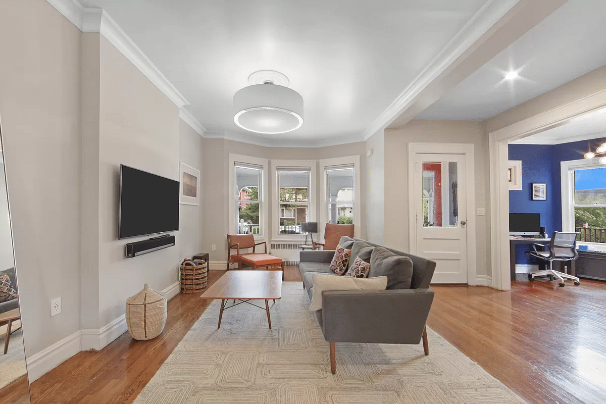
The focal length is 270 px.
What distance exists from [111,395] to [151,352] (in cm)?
54

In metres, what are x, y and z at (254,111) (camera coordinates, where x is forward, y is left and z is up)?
(2.75, 0.49, 0.91)

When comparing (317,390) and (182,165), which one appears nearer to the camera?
(317,390)

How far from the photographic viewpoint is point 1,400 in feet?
4.19

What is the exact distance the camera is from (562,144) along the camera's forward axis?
531cm

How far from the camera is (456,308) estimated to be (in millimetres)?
3260

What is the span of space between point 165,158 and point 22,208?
5.58ft

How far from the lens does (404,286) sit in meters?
2.11

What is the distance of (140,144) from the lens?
9.11 ft

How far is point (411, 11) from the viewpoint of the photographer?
211 cm

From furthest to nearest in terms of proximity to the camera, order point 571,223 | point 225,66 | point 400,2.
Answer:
point 571,223 > point 225,66 > point 400,2

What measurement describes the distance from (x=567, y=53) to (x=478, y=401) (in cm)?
314

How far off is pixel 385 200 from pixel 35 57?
13.5ft

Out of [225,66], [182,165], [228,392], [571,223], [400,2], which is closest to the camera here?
[228,392]

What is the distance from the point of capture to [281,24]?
88.8 inches

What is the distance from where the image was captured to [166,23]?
2256 mm

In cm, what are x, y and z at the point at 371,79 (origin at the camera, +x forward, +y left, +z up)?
(319, -81, 144)

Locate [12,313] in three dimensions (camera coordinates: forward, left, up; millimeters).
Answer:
(1432, 1525, -588)

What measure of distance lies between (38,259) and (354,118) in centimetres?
419

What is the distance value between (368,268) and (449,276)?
2520mm

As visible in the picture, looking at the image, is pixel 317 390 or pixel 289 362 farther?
pixel 289 362

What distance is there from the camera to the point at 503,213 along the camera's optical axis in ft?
13.5

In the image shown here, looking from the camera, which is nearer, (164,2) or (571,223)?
(164,2)
